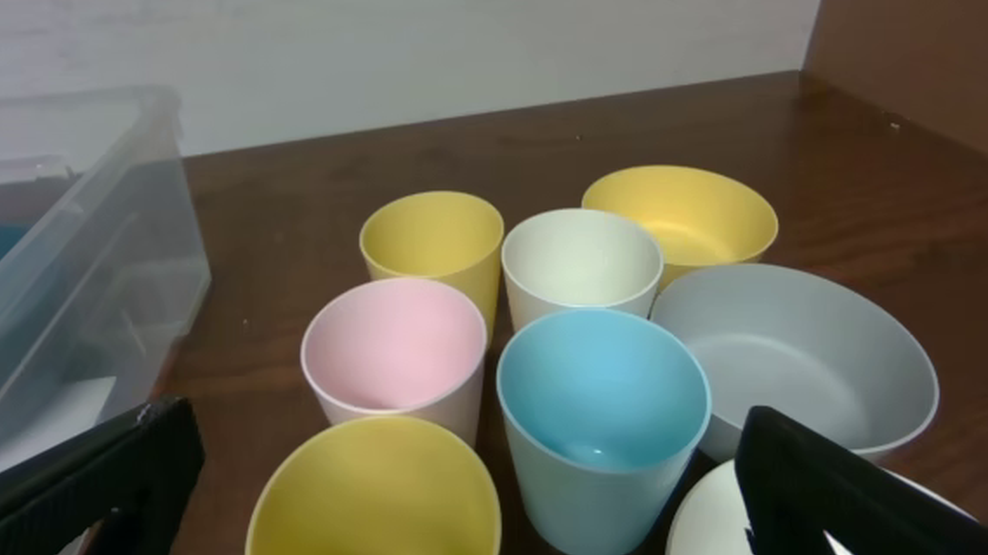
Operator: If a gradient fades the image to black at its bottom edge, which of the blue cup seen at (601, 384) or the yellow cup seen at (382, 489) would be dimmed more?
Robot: The yellow cup.
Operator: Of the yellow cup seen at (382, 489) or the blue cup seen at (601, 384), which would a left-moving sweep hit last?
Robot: The yellow cup.
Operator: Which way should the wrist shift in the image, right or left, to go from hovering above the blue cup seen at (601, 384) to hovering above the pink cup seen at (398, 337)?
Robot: Left.
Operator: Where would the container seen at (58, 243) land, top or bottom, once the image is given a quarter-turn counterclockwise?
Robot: Bottom.
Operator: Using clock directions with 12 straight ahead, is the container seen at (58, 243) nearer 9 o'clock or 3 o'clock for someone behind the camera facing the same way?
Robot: 9 o'clock.
